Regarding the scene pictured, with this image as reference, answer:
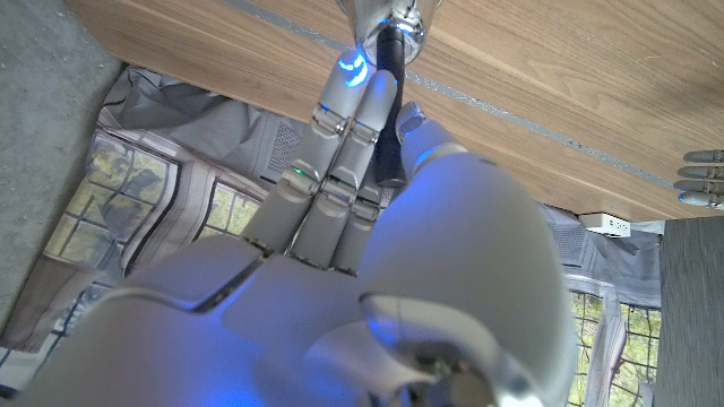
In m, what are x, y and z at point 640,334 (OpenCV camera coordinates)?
(0.876, 0.360, 0.800)

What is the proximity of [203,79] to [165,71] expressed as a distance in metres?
0.075

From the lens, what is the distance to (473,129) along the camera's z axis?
50.7 centimetres

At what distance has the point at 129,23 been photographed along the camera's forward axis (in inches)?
15.81

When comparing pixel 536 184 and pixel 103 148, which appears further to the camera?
pixel 536 184

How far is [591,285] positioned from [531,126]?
63.5 centimetres

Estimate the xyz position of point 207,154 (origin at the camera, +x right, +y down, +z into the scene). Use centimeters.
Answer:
(-32.1, -10.8, 50.7)

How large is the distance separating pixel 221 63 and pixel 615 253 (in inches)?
47.72

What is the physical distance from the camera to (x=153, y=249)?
44.0 centimetres

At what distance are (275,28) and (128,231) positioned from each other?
40.7 centimetres

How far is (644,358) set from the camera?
79.0cm

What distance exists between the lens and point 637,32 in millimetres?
279

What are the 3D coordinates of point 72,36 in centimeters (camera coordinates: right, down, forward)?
(-49.4, -27.3, 42.3)

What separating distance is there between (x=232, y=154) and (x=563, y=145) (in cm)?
68.7

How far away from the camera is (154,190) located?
475 mm

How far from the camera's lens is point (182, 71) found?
49.8 centimetres

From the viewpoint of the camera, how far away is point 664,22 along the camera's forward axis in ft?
0.873

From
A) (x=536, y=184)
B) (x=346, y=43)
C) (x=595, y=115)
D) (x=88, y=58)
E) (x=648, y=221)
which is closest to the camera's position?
(x=346, y=43)

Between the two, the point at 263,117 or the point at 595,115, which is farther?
the point at 263,117

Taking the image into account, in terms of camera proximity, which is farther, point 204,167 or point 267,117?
point 267,117

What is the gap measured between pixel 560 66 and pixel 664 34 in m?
0.091

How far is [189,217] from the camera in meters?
0.486

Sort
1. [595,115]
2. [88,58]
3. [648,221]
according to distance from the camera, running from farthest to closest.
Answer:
[648,221], [88,58], [595,115]
